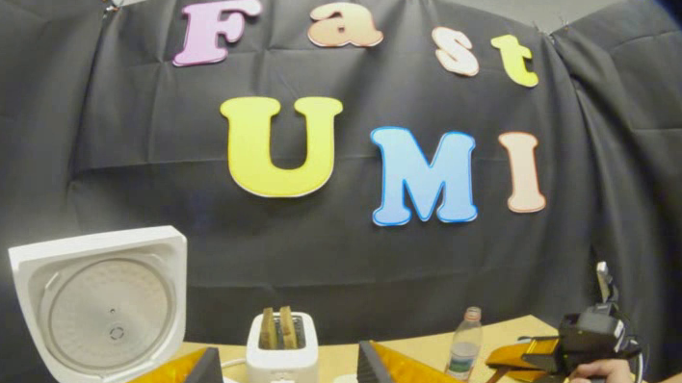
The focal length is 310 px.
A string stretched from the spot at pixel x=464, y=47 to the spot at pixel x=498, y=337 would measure 116.3 cm.
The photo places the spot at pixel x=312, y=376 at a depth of 48.6 cm.
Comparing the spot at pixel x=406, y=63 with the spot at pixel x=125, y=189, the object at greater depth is the spot at pixel x=406, y=63.
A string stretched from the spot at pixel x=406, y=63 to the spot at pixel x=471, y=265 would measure 80.3 cm.
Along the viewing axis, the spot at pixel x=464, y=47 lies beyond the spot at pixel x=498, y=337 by 18.1 cm.
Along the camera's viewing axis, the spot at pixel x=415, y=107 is 96.2 cm out.
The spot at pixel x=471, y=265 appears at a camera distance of 96.3 cm.
